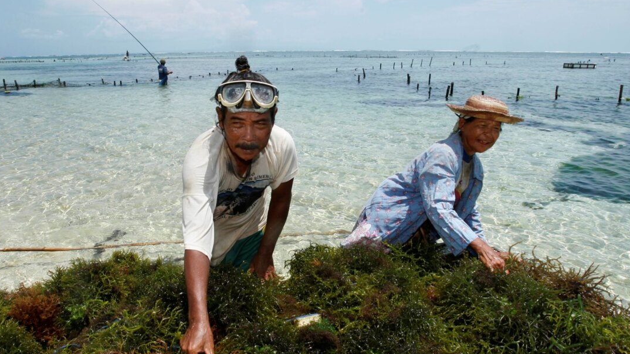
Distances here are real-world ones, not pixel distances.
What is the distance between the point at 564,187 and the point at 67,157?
12.7 metres

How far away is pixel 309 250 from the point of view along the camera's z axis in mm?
3474

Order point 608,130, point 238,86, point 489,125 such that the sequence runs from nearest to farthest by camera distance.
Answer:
point 238,86 < point 489,125 < point 608,130

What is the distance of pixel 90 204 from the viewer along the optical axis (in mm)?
7395

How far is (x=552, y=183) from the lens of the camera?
983cm

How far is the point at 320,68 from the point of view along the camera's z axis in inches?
2685

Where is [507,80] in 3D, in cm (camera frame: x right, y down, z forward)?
(2155, -1084, 4643)

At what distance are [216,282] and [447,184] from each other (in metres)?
2.10

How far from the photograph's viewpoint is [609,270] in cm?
588

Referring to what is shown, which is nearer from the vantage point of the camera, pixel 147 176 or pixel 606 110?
pixel 147 176

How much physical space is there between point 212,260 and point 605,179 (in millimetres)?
10939

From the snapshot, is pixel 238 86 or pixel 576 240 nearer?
pixel 238 86

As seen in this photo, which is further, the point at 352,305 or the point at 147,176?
the point at 147,176

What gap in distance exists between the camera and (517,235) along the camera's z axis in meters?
6.92

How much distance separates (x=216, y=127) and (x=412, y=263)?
6.51 ft

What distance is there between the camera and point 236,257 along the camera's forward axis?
11.2 feet

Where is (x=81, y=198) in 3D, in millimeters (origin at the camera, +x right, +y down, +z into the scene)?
(-4627, 424, 7693)

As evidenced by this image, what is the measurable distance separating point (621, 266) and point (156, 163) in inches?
387

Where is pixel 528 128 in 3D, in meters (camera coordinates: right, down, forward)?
(9.08, -2.06, 17.61)

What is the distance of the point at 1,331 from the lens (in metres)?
2.61

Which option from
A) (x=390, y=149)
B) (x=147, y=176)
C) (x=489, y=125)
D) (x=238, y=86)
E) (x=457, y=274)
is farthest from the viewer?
(x=390, y=149)

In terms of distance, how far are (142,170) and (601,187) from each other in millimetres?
11027

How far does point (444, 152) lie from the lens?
349cm
